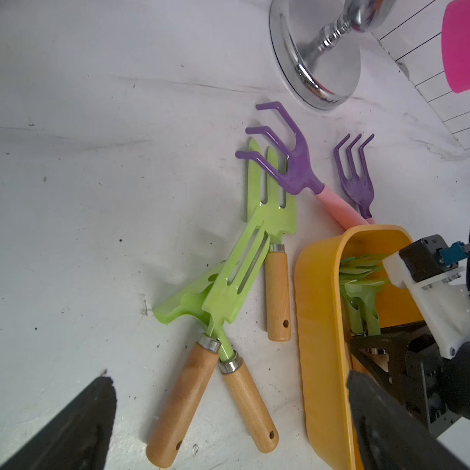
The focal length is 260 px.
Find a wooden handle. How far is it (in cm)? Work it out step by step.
Pixel: (176, 416)
Endpoints: (168, 400), (194, 412)
Span in pixels = √((194 − 168)² + (412 − 400)²) = 29 px
Physical span ≈ 2.2 cm
Depth = focal length × physical span / span in pixels = 260 × 2.2 / 29 = 19.7 cm
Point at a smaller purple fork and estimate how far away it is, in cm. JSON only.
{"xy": [357, 187], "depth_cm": 36.7}
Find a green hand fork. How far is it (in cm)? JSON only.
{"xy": [281, 214], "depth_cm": 28.5}
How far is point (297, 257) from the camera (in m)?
0.303
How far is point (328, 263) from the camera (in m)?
0.239
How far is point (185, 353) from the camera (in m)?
0.223
